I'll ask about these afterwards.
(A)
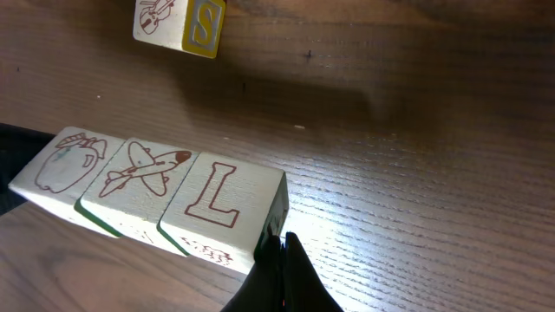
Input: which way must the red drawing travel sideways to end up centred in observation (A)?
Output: right
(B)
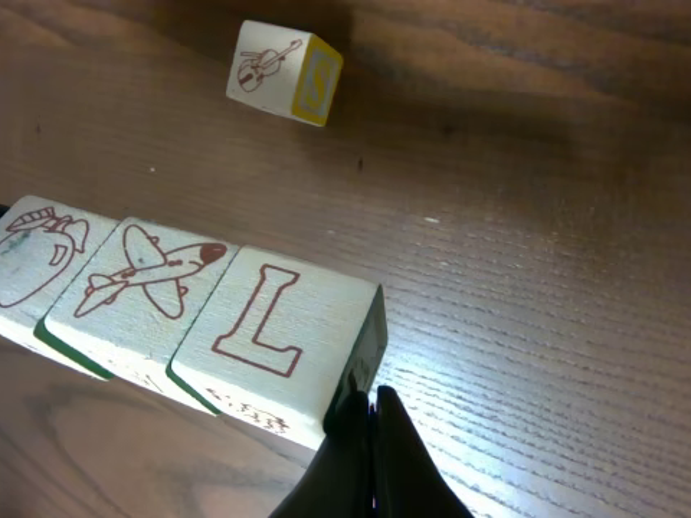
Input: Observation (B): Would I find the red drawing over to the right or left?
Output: left
